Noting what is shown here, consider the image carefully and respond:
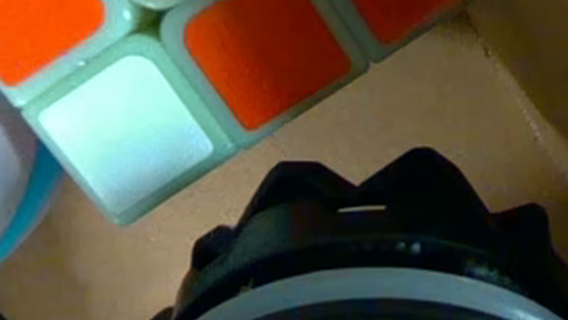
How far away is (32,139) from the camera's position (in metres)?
0.10

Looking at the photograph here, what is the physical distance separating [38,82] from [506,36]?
0.242 feet

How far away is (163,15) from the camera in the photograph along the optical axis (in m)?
0.08

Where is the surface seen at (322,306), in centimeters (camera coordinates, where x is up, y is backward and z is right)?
(-1.5, -7.4, 0.4)

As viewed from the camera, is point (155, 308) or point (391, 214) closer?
point (391, 214)

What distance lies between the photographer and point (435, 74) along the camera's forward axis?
137 millimetres

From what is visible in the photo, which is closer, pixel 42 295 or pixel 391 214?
pixel 391 214

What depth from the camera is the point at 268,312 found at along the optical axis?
76 mm

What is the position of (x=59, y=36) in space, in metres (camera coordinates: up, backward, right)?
(0.014, -0.082, -0.026)

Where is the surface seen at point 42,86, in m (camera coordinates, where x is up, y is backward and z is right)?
(0.009, -0.084, -0.028)

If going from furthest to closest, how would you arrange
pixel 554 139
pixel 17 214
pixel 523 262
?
pixel 554 139, pixel 17 214, pixel 523 262

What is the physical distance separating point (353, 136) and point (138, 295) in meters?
0.06

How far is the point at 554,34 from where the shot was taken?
0.08 metres

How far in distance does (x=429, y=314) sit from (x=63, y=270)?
103mm

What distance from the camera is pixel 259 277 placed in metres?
0.08

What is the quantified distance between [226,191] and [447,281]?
3.18 inches

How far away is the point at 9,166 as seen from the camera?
0.10 m

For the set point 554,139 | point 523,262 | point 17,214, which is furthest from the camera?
point 554,139

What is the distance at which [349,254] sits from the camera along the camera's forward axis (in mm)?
78

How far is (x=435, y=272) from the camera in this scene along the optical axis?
0.07 meters

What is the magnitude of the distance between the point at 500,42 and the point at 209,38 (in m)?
0.07

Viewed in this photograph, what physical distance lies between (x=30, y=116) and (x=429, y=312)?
0.169 feet
